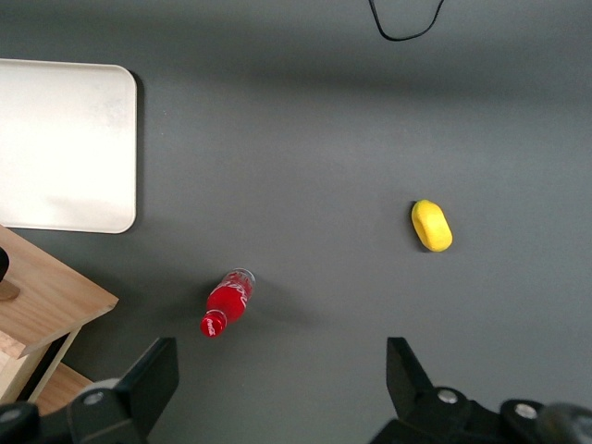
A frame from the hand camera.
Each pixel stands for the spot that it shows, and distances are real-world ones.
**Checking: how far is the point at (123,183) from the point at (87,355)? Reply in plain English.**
The point at (87,355) lies at a distance from the point at (123,183) of about 31.3 cm.

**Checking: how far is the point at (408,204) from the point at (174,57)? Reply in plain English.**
The point at (174,57) lies at a distance from the point at (408,204) of about 44.7 cm.

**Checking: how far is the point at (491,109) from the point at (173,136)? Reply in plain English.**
The point at (173,136) lies at a distance from the point at (491,109) of about 51.9 cm.

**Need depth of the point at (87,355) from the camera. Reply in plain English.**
The z-distance from the camera to the point at (87,355) is 62.3 cm.

